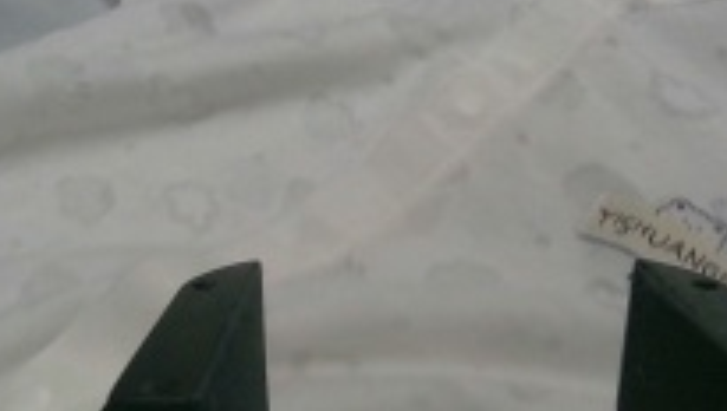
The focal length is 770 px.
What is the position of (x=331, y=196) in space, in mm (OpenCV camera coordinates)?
(-8, -2, 199)

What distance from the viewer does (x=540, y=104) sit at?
0.209m

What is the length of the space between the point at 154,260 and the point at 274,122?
53 millimetres

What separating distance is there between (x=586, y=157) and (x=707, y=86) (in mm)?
40

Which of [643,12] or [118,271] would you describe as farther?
[643,12]

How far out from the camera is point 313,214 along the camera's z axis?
19.6 centimetres

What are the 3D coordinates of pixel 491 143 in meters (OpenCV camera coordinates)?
(0.033, -0.016, 0.202)

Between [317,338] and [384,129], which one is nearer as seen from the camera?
[317,338]

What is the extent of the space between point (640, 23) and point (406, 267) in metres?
0.104

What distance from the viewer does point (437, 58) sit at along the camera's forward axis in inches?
8.90

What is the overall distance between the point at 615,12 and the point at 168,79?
133 mm

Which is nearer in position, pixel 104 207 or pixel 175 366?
pixel 175 366

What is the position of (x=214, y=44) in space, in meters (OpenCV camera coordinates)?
(-0.046, -0.049, 0.244)

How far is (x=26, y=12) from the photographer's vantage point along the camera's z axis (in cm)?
27.1

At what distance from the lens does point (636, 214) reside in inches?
7.15

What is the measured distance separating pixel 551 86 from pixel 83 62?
0.473ft

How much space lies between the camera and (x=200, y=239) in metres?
0.197

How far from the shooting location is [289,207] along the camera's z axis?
19.9 centimetres

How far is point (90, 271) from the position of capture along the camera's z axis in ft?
0.643

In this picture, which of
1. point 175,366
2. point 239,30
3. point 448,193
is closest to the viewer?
point 175,366

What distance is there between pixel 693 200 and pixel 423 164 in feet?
0.217

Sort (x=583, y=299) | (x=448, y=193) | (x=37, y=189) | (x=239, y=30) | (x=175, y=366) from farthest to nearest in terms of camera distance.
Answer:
1. (x=239, y=30)
2. (x=37, y=189)
3. (x=448, y=193)
4. (x=583, y=299)
5. (x=175, y=366)

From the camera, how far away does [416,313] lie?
173 mm
